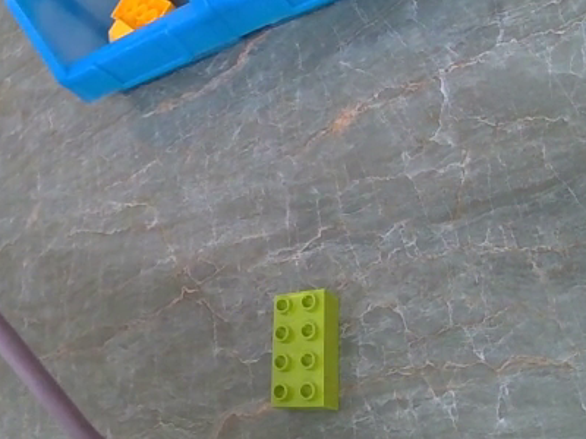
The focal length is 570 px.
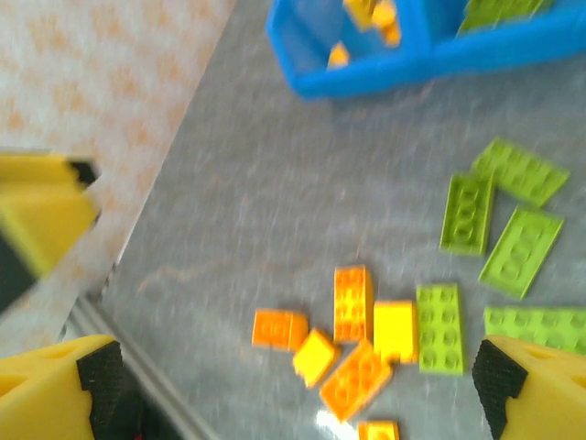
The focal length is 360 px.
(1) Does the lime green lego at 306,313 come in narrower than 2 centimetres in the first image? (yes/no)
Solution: no
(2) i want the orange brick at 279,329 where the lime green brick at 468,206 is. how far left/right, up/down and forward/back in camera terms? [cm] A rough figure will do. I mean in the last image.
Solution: right by 16 centimetres, up by 12 centimetres and back by 6 centimetres
